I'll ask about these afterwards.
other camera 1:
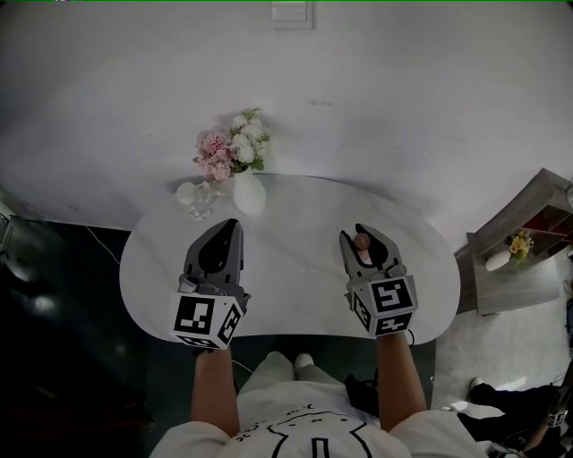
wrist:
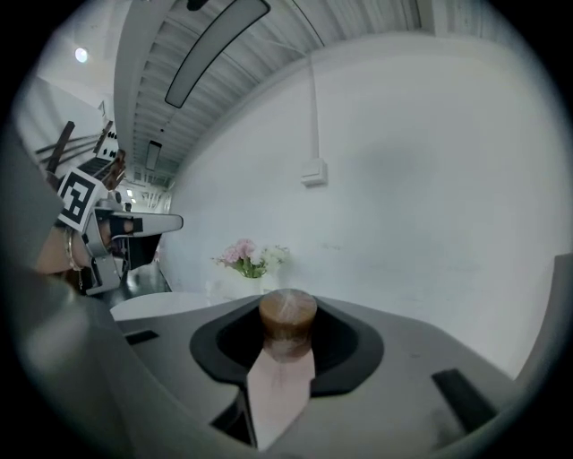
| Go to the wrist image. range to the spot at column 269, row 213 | 61.6 cm |
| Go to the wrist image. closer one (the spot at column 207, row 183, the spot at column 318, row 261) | the spot at column 318, row 261 |
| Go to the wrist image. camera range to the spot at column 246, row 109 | 95.7 cm |
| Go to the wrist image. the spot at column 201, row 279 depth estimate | 98.4 cm |
